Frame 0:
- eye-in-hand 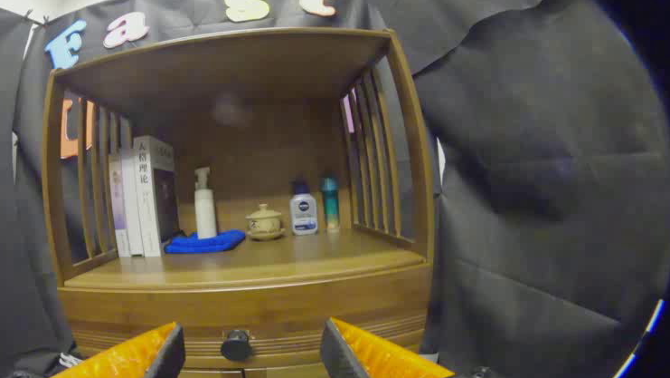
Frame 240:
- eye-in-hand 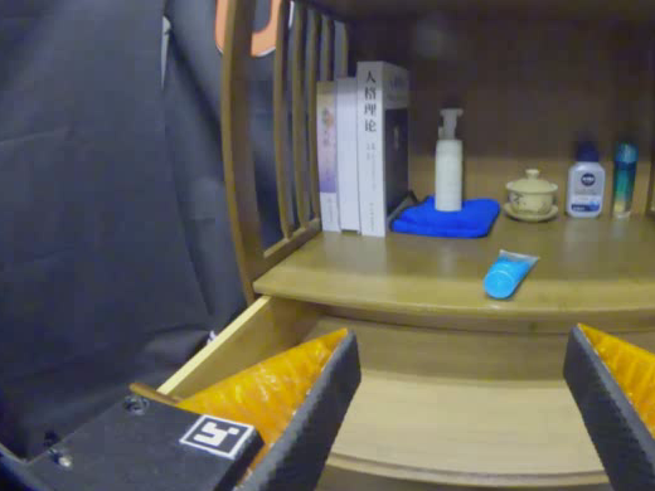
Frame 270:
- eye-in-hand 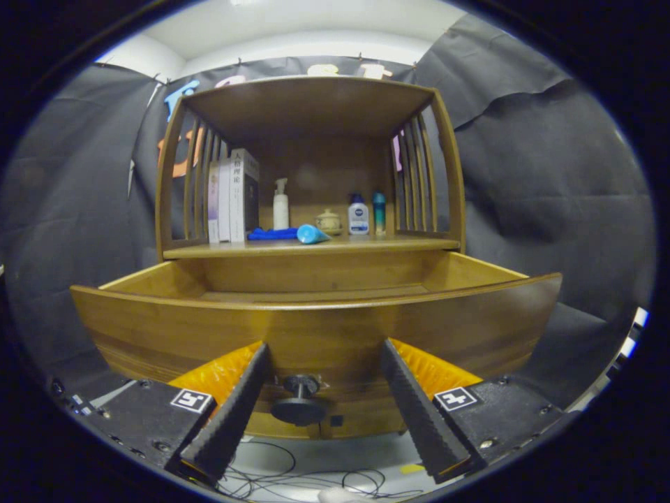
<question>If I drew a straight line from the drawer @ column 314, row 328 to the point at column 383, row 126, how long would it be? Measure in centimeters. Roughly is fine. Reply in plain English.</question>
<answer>The point at column 383, row 126 lies at a distance from the drawer @ column 314, row 328 of about 64 cm.</answer>
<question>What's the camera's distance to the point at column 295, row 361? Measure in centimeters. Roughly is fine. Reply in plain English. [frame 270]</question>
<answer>The point at column 295, row 361 appears at a camera distance of 14 cm.</answer>
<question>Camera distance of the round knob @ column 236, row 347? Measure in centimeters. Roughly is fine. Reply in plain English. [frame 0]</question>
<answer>The range from the camera to the round knob @ column 236, row 347 is 28 cm.</answer>
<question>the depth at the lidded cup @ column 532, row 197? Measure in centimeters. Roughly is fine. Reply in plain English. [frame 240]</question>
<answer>Along the camera's viewing axis, the lidded cup @ column 532, row 197 is 53 cm out.</answer>
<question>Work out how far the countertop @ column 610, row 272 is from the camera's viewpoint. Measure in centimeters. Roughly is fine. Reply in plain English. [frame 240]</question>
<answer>Seen from the camera, the countertop @ column 610, row 272 lies at a depth of 36 cm.</answer>
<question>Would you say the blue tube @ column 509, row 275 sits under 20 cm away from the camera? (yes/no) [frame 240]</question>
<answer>no</answer>
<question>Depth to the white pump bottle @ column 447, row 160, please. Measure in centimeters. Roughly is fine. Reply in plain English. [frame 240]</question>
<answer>The estimated depth of the white pump bottle @ column 447, row 160 from the camera is 59 cm.</answer>
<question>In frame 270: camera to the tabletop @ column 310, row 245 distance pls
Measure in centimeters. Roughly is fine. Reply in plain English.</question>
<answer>From the look of it, the tabletop @ column 310, row 245 is 35 cm from the camera.</answer>
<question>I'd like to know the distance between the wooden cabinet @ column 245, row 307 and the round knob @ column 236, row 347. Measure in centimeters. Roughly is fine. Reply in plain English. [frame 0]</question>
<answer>Going straight from the wooden cabinet @ column 245, row 307 to the round knob @ column 236, row 347 covers 6 cm.</answer>
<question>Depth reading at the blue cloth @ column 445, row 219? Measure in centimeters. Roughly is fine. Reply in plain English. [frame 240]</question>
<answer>The blue cloth @ column 445, row 219 is at a depth of 55 cm.</answer>
